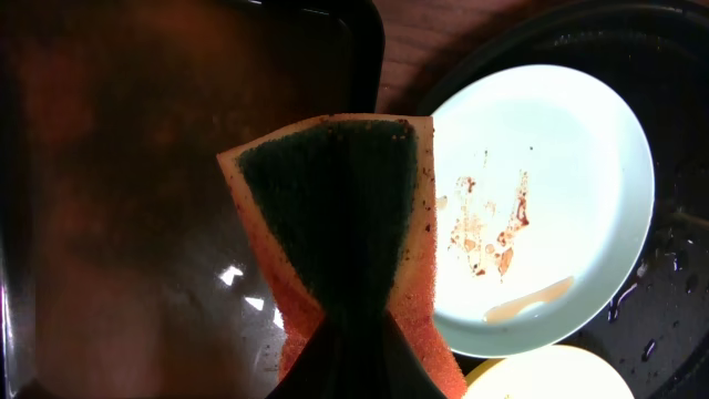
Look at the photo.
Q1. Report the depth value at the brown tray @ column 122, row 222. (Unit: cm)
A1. Around 19.7 cm.

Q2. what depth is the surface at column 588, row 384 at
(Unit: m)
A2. Looks like 0.279 m.

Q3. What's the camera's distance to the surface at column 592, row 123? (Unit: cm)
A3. Its depth is about 22.4 cm.

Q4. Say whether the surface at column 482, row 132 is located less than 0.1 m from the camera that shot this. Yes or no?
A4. no

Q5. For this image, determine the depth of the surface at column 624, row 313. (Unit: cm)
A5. 27.8 cm or so.

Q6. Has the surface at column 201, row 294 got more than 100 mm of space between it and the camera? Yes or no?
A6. yes

